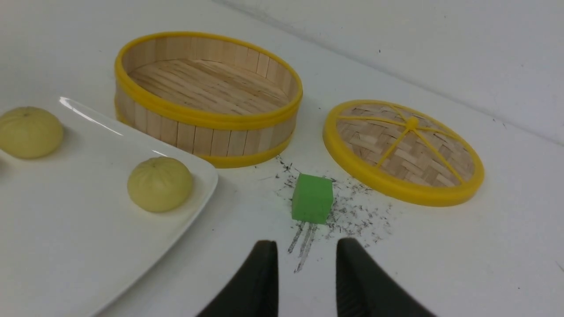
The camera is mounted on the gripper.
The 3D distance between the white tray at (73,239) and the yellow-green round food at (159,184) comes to 7.9 cm.
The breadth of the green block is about 4.0 cm.
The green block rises 3.5 cm from the table.
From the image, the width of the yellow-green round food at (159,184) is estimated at 5.6 cm.
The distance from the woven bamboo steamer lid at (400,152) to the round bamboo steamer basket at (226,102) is 22.8 cm.
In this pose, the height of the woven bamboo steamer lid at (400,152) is 4.1 cm.
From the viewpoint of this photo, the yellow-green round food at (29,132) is 36.8 cm away.
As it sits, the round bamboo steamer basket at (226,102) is 6.5 cm tall.
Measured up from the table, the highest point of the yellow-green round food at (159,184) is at 4.4 cm.
